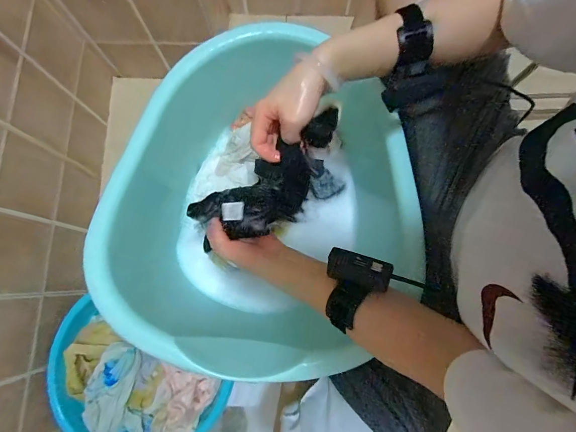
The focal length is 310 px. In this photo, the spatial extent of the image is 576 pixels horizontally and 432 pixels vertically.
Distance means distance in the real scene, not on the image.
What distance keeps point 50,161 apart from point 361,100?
66.2cm

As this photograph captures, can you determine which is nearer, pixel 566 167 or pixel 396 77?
pixel 566 167

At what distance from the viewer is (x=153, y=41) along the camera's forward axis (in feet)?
2.503

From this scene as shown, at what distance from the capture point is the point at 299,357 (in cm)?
40.3

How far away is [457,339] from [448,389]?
0.061 meters

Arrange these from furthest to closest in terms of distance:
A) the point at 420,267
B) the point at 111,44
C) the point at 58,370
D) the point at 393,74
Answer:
the point at 111,44 > the point at 58,370 > the point at 420,267 > the point at 393,74

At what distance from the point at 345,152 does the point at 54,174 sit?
634mm

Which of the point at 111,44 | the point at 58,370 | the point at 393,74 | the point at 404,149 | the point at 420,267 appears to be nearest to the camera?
the point at 393,74

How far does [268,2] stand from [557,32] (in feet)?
2.762

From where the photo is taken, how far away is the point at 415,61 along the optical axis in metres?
0.355

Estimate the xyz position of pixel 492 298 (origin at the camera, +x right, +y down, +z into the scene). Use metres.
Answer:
(0.190, 0.076, 0.292)

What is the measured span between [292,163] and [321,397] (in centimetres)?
32.8

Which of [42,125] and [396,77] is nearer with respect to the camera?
[396,77]

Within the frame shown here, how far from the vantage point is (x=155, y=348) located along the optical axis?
38.6 cm

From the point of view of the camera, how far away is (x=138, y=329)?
396 millimetres

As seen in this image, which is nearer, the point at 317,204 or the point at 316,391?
the point at 316,391

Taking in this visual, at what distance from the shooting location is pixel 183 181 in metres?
0.664

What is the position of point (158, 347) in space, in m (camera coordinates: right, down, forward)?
(-0.160, 0.163, 0.388)

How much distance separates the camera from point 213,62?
1.785 ft

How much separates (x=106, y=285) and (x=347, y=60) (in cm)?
40.8

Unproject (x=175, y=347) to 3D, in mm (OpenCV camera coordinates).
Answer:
(-140, 164, 391)

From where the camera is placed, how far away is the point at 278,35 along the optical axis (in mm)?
522

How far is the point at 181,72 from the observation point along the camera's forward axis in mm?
518
